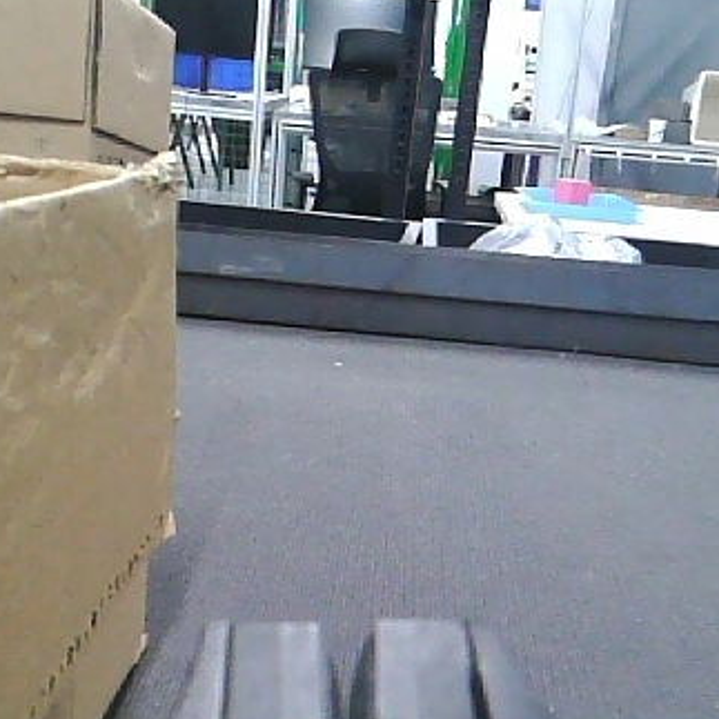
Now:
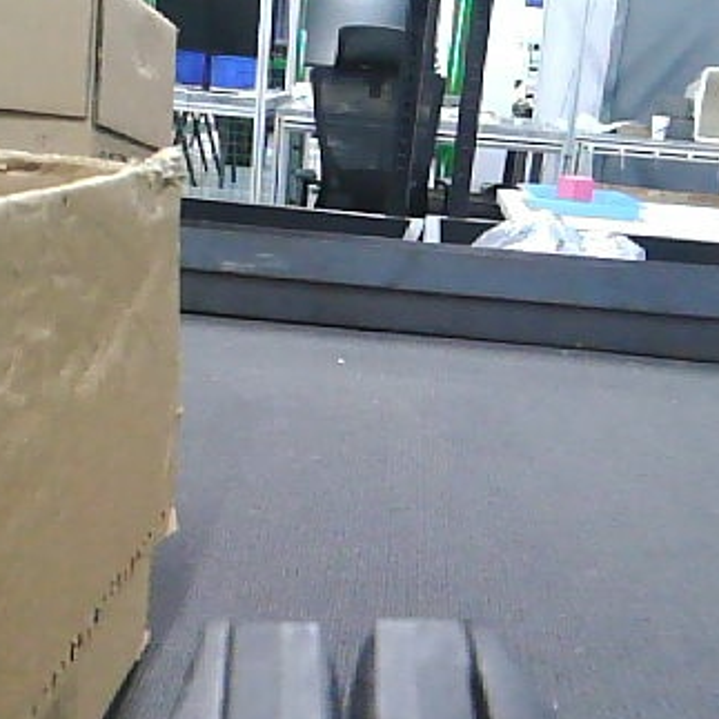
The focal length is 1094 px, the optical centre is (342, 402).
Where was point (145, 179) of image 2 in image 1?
[143, 184]
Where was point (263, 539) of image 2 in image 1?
[261, 542]
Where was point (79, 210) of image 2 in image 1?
[76, 215]
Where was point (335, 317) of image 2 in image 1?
[332, 320]
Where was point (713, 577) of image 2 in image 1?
[709, 580]
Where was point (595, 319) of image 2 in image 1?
[592, 322]
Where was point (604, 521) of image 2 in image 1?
[601, 525]
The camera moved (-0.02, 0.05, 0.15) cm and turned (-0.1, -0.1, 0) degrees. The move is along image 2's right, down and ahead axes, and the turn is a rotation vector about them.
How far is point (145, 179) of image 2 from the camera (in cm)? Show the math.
Match in image 1: (143, 184)
Lens distortion: small
Without the rotation = (143, 184) rotated by (0.1, 0.1, 0) degrees = (145, 182)
Shift in y = 182 - 179 = 3 px, too small to triangulate
Estimated depth ≈ 32.9 cm
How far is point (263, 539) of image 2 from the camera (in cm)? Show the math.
Match in image 1: (261, 542)
Lens distortion: small
Without the rotation = (261, 542) rotated by (0.1, 0.1, 0) degrees = (263, 540)
Shift in y = 540 - 539 = 1 px, too small to triangulate
Estimated depth ≈ 55.4 cm
